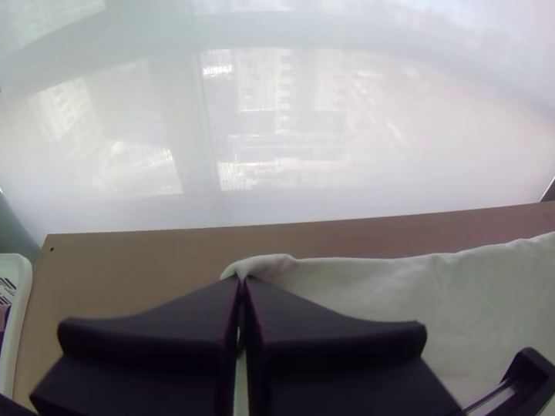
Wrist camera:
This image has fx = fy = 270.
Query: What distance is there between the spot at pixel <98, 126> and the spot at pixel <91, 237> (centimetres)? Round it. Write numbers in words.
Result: twenty-two centimetres
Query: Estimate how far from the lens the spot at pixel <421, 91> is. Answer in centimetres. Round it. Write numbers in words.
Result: forty centimetres
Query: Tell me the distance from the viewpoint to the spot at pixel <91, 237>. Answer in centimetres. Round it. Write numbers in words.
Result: twenty-seven centimetres
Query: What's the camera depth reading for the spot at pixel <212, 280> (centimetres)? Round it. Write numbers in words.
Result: twenty-five centimetres
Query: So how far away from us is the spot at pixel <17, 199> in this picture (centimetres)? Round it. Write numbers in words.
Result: forty-five centimetres
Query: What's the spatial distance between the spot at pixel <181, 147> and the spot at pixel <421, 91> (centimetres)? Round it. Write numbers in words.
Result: forty-five centimetres
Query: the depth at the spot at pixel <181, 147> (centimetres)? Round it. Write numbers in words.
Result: forty-four centimetres
